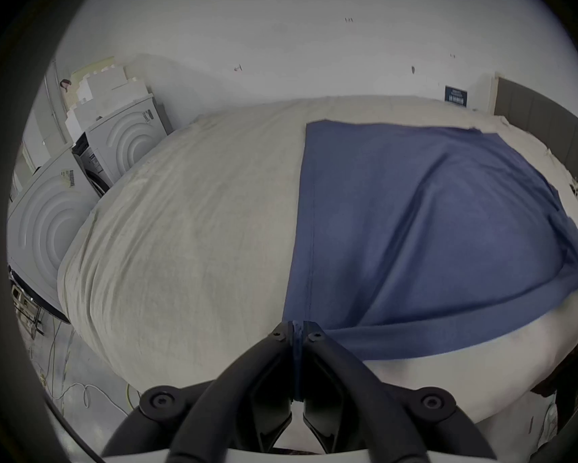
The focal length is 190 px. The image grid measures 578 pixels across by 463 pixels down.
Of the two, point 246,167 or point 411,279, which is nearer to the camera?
point 411,279

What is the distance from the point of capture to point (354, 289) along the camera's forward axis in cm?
14.5

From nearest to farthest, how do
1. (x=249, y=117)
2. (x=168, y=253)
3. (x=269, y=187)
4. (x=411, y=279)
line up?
1. (x=411, y=279)
2. (x=168, y=253)
3. (x=269, y=187)
4. (x=249, y=117)

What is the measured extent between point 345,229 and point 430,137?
1.061 feet

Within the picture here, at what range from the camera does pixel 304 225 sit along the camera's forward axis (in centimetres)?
20.2

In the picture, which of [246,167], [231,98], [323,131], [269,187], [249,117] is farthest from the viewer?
[231,98]

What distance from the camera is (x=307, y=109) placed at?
574 mm

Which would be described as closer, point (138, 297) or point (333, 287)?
point (333, 287)

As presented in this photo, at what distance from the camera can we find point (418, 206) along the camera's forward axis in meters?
0.185

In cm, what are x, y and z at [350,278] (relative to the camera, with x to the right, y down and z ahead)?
(5.1, 3.9, 15.2)

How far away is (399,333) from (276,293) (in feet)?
0.344

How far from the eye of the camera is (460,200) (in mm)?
181

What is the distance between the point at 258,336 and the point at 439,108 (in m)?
0.989

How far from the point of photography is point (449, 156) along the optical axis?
0.790ft

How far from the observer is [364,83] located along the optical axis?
2.589 feet

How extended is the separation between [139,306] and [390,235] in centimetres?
29.0

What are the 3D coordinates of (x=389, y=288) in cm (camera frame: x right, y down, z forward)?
(8.2, 4.6, 13.7)

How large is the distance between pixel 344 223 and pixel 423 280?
96 mm

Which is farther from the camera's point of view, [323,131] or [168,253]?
[323,131]

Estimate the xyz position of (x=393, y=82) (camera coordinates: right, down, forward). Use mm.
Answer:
(557, -830, 740)

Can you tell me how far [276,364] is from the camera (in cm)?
6.8

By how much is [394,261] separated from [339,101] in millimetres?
740

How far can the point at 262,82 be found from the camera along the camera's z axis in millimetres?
877
